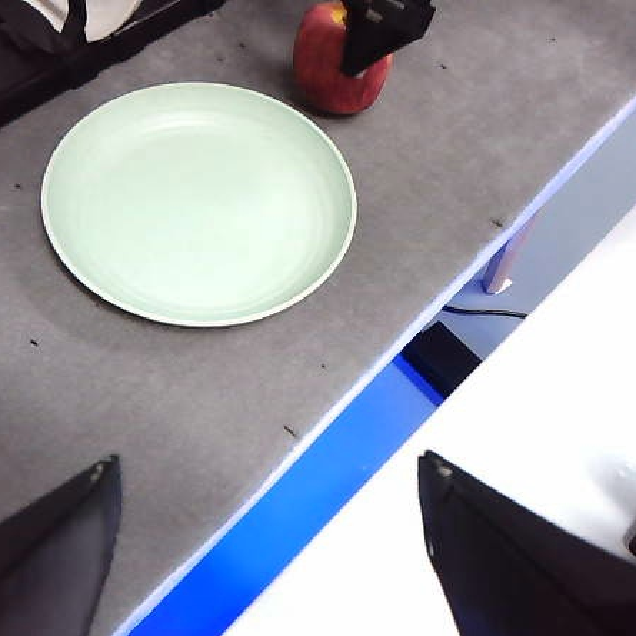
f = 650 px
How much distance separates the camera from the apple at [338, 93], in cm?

46.2 centimeters

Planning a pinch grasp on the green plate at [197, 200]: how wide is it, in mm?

199 millimeters

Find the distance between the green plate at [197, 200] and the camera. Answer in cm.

43.7 centimeters

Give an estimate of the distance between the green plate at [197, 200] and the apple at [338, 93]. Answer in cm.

12.9 centimeters

